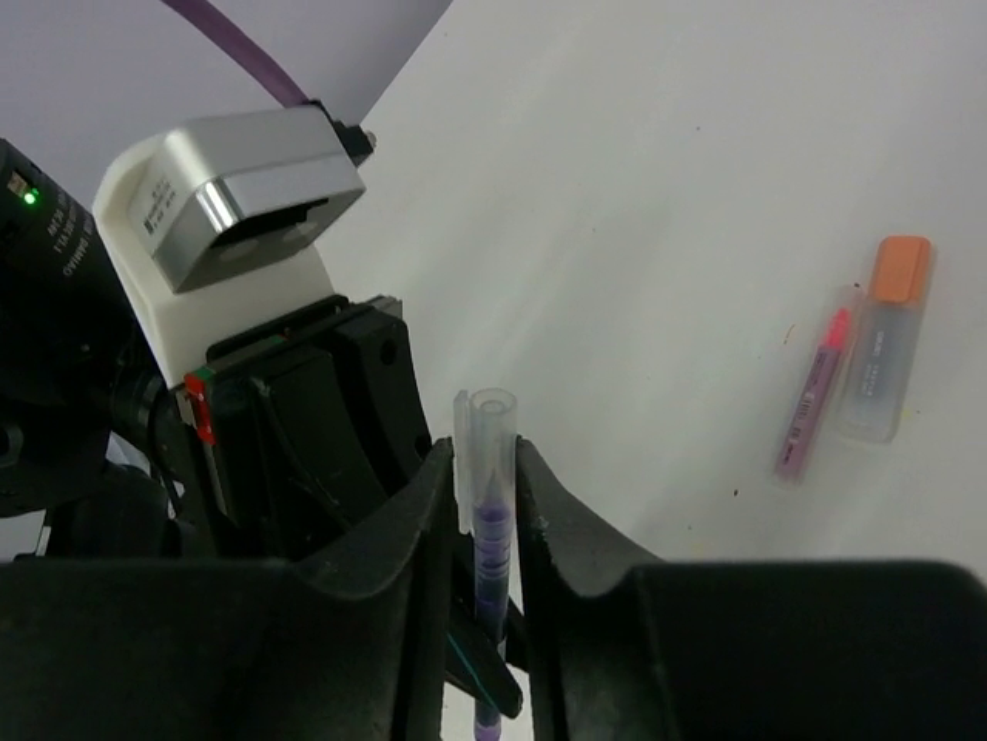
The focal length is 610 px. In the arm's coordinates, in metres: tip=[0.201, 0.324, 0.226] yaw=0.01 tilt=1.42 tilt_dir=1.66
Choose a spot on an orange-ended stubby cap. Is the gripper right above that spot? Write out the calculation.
Orange-ended stubby cap: at (902, 263)
Going straight down, the gripper lands at: (678, 596)
Gap right in the image ≈ 0.148 m
Gap up in the image ≈ 0.151 m
Image right, in the arm's axes = (cos(yaw), sin(yaw)) = (cos(0.01), sin(0.01)) = (1.000, 0.010)
Image up, in the arm's axes = (-sin(yaw), cos(yaw)) = (-0.010, 1.000)
Move = gap right × image right + gap up × image up = 0.148 × (1.000, 0.010) + 0.151 × (-0.010, 1.000) = (0.146, 0.152) m
Goal = tip + move = (0.201, 0.324) + (0.146, 0.152) = (0.347, 0.476) m
Length of the move = √(0.146² + 0.152²) = 0.211 m
Lined up (within 0.02 m)? 0.211 ≥ 0.02, so no
